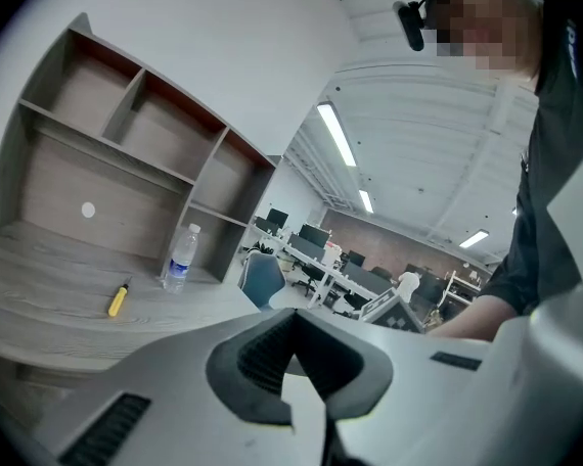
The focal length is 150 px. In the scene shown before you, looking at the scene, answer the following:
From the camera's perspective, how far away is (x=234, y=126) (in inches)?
21.05

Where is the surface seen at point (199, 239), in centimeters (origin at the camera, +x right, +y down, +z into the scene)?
(-39.9, 2.8, 62.1)

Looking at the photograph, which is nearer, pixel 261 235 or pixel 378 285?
pixel 378 285

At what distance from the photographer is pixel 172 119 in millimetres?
375

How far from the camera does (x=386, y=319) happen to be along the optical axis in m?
0.146

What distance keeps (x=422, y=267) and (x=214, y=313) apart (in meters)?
4.860

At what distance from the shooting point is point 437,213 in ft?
8.832

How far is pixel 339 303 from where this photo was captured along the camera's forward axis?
304.2 cm

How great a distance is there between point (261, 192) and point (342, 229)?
440.5cm

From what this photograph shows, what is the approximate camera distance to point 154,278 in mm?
403

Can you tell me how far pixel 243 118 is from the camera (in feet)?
1.787

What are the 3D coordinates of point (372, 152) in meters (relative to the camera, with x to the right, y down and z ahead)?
(1.397, -1.398, 2.332)

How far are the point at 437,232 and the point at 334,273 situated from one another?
3.294 meters

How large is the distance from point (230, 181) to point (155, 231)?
0.360m

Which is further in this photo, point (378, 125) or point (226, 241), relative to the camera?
point (378, 125)

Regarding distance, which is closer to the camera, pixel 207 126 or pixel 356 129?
pixel 207 126

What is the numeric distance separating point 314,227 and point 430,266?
3461 millimetres

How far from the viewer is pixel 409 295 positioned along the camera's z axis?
276.2cm

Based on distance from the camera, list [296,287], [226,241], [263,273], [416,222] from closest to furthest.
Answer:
1. [226,241]
2. [263,273]
3. [296,287]
4. [416,222]

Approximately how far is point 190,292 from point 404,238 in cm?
490.6

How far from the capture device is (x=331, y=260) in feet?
8.320

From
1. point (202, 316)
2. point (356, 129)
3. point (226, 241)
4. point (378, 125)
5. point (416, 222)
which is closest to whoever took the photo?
point (202, 316)

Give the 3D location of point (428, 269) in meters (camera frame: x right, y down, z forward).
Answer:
(3.657, 0.958, 3.286)
